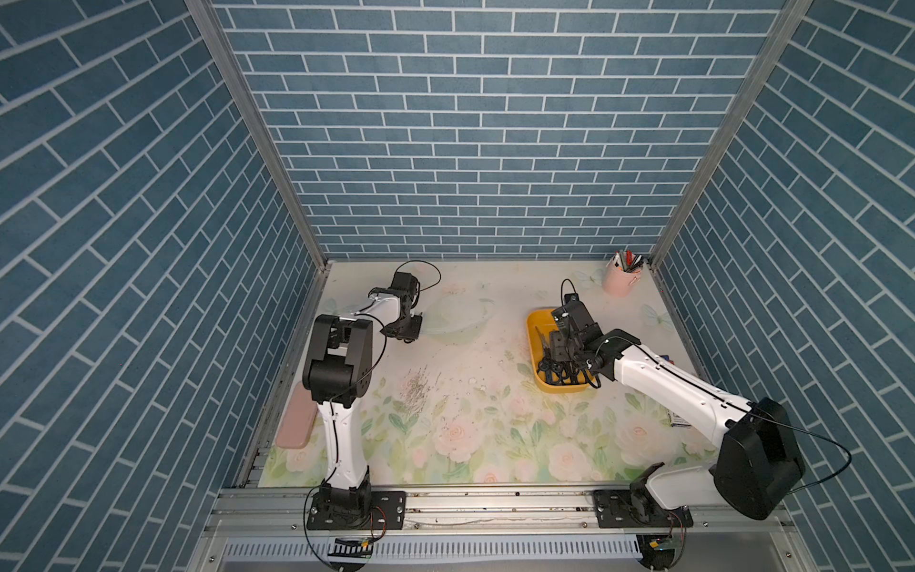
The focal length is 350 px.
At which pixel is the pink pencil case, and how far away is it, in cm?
(290, 434), 86.8 cm
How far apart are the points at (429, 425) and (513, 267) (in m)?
0.602
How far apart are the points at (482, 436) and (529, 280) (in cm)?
53.4
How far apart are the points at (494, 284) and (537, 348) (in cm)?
29.7
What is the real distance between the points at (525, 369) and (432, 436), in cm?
30.3
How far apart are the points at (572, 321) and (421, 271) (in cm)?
67.1
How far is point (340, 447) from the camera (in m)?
0.605
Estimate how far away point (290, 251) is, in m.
1.080
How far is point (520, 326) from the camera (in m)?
1.085
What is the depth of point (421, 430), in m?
0.866
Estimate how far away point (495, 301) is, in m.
1.125
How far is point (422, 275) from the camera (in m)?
1.204
